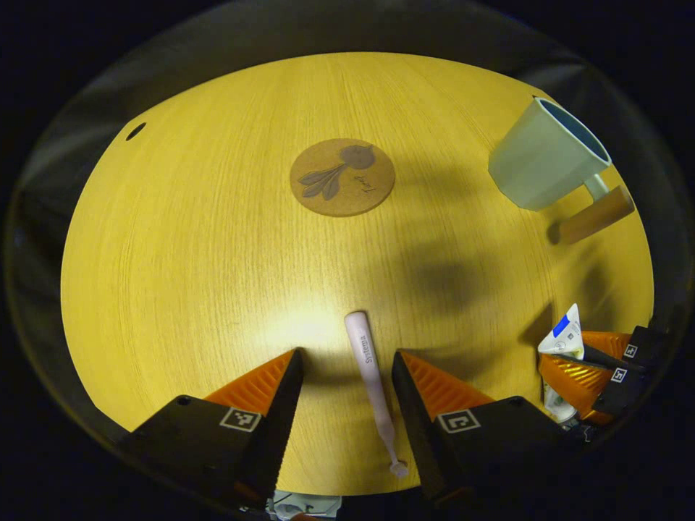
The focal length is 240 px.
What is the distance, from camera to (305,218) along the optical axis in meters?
0.162

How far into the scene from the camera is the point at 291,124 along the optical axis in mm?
185

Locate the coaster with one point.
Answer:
(342, 176)

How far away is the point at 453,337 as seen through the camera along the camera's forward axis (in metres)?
0.141

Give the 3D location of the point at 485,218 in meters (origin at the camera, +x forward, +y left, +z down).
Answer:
(0.157, -0.109, -0.038)

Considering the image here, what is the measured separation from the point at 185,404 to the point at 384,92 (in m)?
0.329

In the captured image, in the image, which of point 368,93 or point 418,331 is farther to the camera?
point 368,93

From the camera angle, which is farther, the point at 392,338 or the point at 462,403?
the point at 392,338

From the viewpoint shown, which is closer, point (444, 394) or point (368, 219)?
point (444, 394)

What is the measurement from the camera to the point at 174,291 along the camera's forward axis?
15.6 centimetres

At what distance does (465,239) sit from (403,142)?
4.20 inches

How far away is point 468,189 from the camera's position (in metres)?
0.162

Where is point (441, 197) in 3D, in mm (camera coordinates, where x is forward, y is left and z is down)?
(162, -72, -56)

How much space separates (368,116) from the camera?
0.596 ft

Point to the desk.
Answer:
(190, 238)

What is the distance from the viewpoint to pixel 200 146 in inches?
7.45

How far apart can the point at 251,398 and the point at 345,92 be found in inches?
12.04

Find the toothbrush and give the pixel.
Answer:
(373, 387)

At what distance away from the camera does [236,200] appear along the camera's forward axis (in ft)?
0.554
